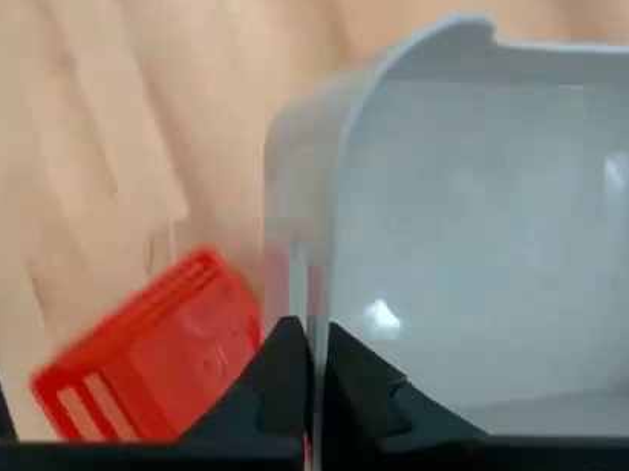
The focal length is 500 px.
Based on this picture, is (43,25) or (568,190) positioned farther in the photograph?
(43,25)

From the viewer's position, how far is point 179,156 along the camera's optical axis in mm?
339

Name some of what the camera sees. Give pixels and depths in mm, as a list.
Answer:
- light grey basket (510, 234): 180 mm

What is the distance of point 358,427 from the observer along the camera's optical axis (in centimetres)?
6.7

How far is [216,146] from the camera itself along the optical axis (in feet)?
1.103

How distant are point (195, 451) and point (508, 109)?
0.161 metres

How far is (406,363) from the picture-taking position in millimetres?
180

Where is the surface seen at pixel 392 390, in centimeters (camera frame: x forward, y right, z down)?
(7.2, 1.1, 2.2)

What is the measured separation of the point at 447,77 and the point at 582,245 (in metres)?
0.085

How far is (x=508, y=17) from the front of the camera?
0.315m

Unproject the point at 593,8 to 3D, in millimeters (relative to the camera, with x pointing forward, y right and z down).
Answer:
(310, 161, -132)

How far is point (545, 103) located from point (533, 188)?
0.028m

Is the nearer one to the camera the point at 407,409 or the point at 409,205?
the point at 407,409

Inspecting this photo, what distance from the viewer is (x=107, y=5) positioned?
0.347m

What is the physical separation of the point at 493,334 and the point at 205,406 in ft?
0.715

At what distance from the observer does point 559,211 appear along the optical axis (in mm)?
184

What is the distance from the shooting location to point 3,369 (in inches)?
13.97

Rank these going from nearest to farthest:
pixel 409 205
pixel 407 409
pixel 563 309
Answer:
pixel 407 409
pixel 409 205
pixel 563 309
